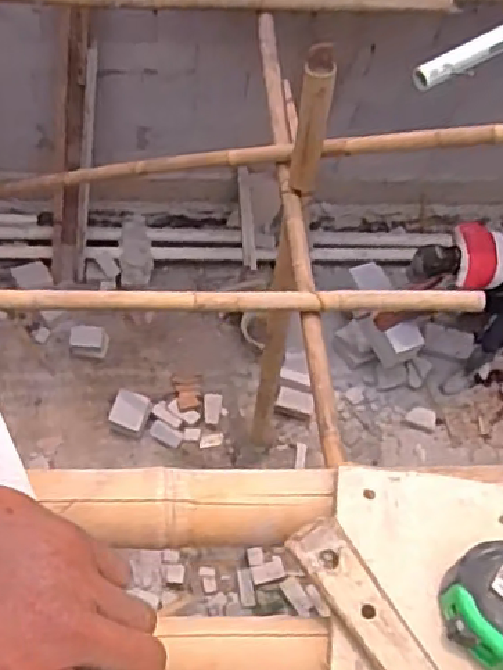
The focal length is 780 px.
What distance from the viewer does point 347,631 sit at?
20.20 inches

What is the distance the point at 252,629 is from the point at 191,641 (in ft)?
0.141

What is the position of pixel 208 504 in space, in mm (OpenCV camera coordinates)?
(-33, 126, 573)

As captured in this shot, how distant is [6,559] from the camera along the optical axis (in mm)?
302

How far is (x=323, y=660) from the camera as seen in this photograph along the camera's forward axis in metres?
0.519

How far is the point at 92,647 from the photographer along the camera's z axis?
30.0 centimetres

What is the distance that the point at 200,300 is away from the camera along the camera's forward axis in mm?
2564

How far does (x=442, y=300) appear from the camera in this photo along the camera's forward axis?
8.421 feet

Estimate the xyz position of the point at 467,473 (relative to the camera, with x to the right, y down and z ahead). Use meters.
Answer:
(0.163, 0.108, 0.617)

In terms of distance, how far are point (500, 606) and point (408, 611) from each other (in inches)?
2.41

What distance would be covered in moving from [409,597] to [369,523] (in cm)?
5.6

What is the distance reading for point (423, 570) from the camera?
1.825ft

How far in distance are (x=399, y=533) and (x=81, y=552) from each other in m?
0.304

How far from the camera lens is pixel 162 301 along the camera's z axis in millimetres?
2514

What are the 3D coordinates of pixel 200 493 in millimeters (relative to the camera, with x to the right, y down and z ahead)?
(-39, 119, 577)

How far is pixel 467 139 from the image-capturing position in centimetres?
243.1
